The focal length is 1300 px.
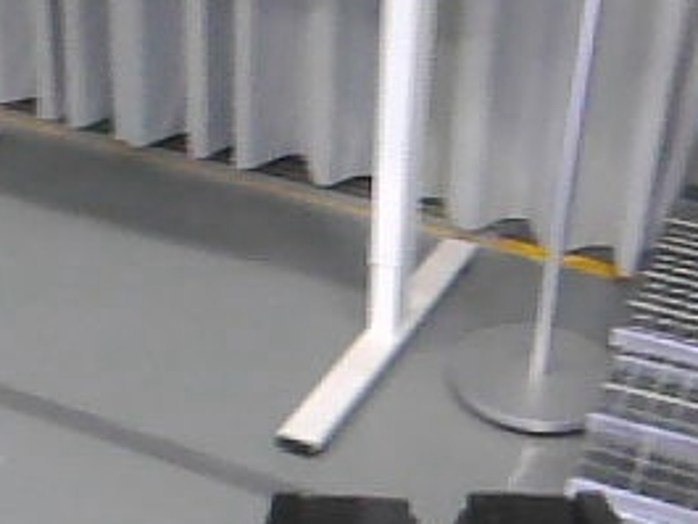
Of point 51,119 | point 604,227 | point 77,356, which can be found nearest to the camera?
point 77,356

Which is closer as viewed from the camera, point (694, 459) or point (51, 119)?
point (694, 459)

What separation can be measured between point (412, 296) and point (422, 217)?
1.020 feet

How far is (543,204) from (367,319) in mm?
429

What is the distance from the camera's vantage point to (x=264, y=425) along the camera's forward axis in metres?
1.882

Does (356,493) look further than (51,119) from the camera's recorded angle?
No

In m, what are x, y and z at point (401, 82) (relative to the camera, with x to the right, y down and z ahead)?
(0.073, -0.251, 1.808)

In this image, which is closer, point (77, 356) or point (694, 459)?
point (694, 459)

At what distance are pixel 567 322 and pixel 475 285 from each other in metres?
0.189

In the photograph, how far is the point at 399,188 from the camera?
1.892 m

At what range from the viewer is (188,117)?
99.74 inches

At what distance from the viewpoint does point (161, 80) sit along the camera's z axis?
2547 millimetres

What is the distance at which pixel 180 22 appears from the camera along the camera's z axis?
97.61 inches

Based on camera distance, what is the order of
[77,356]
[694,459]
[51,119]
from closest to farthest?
[694,459], [77,356], [51,119]

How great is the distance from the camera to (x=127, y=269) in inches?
88.16

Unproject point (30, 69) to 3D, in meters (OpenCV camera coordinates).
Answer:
(-0.649, -0.395, 2.707)

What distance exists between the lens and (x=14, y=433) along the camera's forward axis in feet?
6.056

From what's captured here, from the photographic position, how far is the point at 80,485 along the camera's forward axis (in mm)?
1752

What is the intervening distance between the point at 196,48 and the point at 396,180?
72.5cm

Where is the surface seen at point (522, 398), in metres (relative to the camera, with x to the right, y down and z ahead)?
(0.258, 0.204, 1.924)

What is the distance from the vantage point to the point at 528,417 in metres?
1.885

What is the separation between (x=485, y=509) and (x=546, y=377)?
189.3 centimetres

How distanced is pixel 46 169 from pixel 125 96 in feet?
0.681
